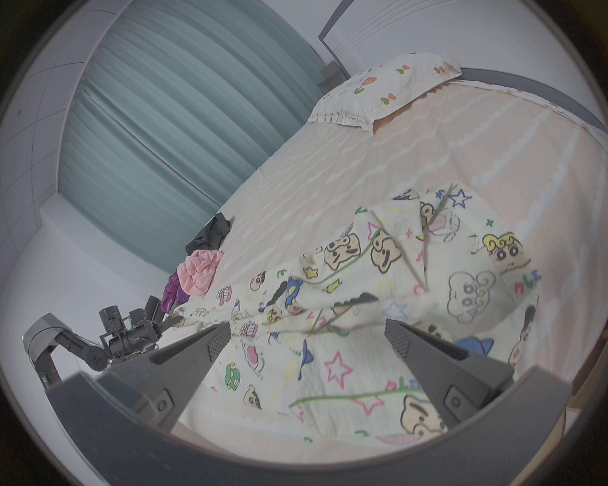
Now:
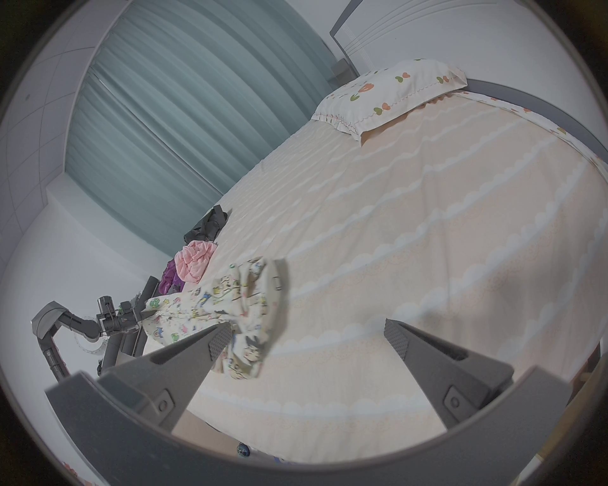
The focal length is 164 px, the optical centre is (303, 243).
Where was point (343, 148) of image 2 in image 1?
[353, 139]
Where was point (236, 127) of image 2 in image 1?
[230, 137]
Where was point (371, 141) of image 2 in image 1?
[383, 129]
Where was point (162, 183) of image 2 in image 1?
[158, 198]
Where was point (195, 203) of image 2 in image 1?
[192, 218]
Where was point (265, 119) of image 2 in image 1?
[259, 128]
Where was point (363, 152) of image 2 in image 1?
[378, 139]
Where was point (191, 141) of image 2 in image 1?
[185, 154]
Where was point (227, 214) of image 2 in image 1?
[230, 222]
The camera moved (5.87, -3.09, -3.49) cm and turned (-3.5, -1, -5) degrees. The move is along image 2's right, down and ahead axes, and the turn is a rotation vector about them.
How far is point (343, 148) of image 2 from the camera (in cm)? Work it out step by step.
Match in image 1: (353, 139)
Lens distortion: too large to triangulate
Depth by eye ≈ 40.0 cm
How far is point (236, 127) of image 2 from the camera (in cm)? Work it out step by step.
Match in image 1: (230, 137)
Lens distortion: too large to triangulate
Depth by eye ≈ 120.6 cm
